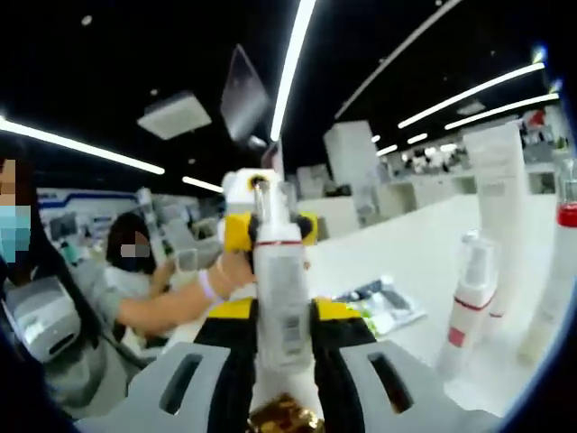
**Question:** How much distance lies between the spot at pixel column 348, row 111 and the spot at pixel column 336, row 145, point to point?
A. 5.2 meters B. 1.6 meters C. 0.9 meters D. 2.9 meters
**Answer:** C.

**Question:** I'm trying to tell which is farther from the camera, the spot at pixel column 348, row 111 or the spot at pixel column 305, row 57.
A. the spot at pixel column 348, row 111 B. the spot at pixel column 305, row 57
**Answer:** A.

**Question:** Given the spot at pixel column 411, row 331 and the spot at pixel column 446, row 179, return the one closer to the camera.
A. the spot at pixel column 411, row 331 B. the spot at pixel column 446, row 179
**Answer:** A.

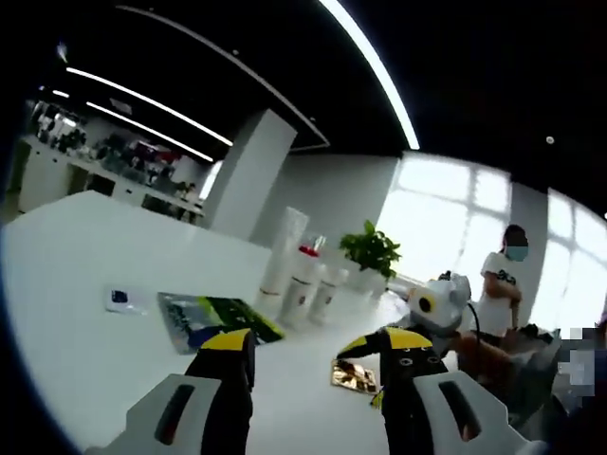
**Question:** How much distance lies between the spot at pixel column 446, row 199 and the spot at pixel column 274, row 205, point to point?
A. 3.1 meters B. 6.1 meters C. 12.0 meters D. 23.6 meters
**Answer:** A.

**Question:** I'm trying to tell which is farther from the camera, the spot at pixel column 144, row 268 or the spot at pixel column 366, row 277.
A. the spot at pixel column 144, row 268 B. the spot at pixel column 366, row 277
**Answer:** B.

**Question:** Given the spot at pixel column 274, row 205 and the spot at pixel column 161, row 263, return the one closer to the camera.
A. the spot at pixel column 161, row 263 B. the spot at pixel column 274, row 205
**Answer:** A.

